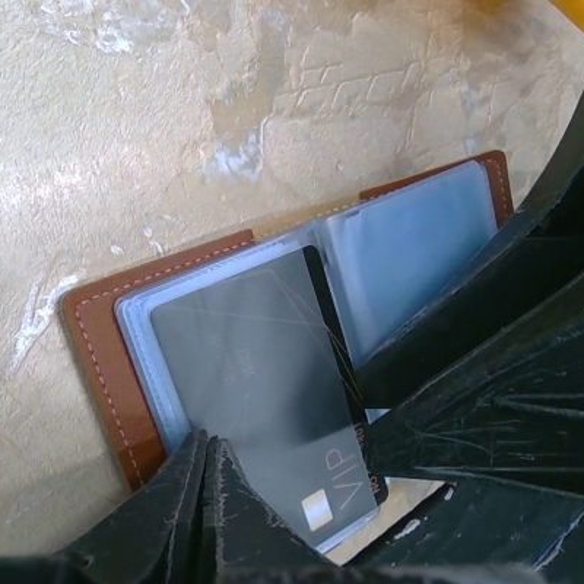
[request] How far laterally do the gripper fingers have to travel to be aligned with the black card (centimeters)? Format: JSON Use signs: + is right.
[reply] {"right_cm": 1.4}
[request] how far till the fingertips are even with the black card
I need it in centimeters. Format: JSON
[reply] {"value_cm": 2.2}
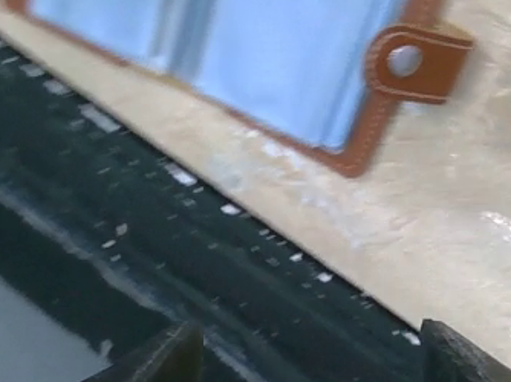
[request] How far laterally do the gripper fingers have to travel to be aligned with the card holder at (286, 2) (centimeters)? Format: JSON Count right as positive.
[reply] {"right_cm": -0.7}
[request] how far till the fingertips are even with the card holder
I need it in centimeters. Format: JSON
[reply] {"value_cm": 10.9}
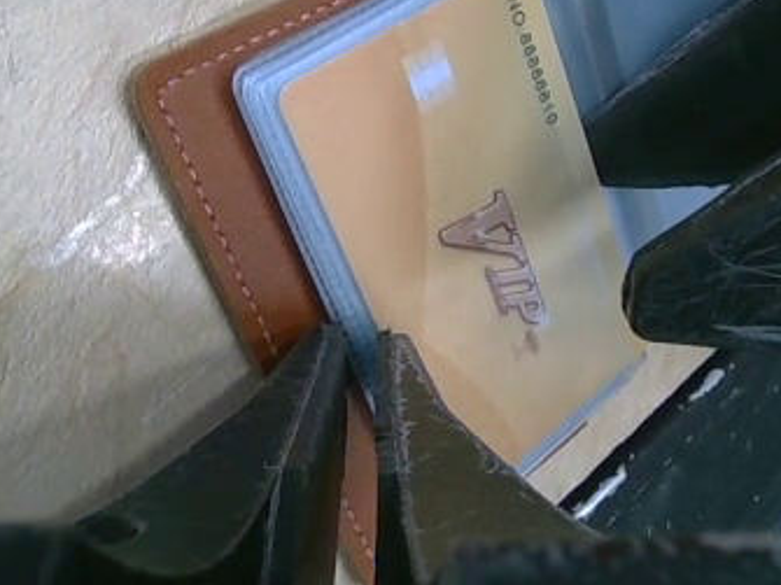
[request] How far laterally do the gripper fingers have to travel to be aligned with the gold credit card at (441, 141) (centimeters)? Format: JSON Use signs: + is right.
[reply] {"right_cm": 1.4}
[request] how far till the fingertips are even with the gold credit card
I need it in centimeters. Format: JSON
[reply] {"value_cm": 2.7}
